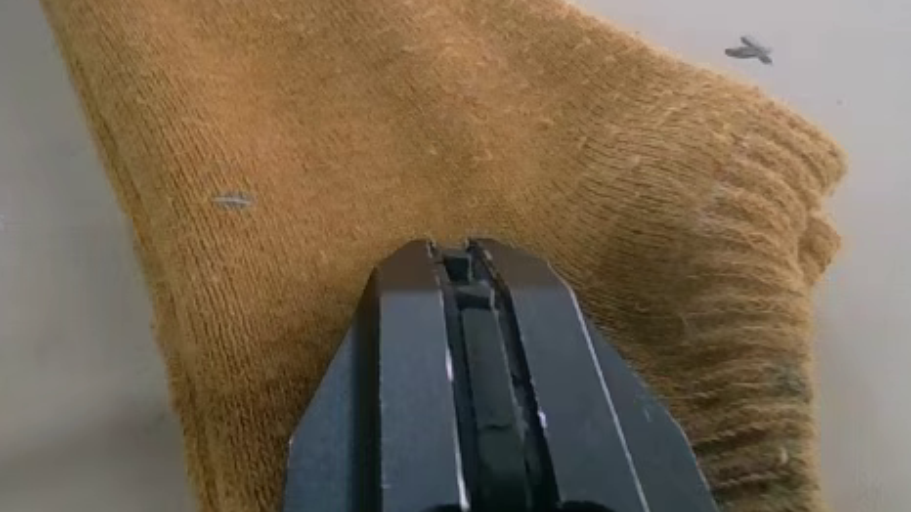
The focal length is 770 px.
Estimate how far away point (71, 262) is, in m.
0.107
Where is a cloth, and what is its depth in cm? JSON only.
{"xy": [325, 79], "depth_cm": 11.7}
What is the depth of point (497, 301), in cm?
8.0
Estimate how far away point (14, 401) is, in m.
0.095
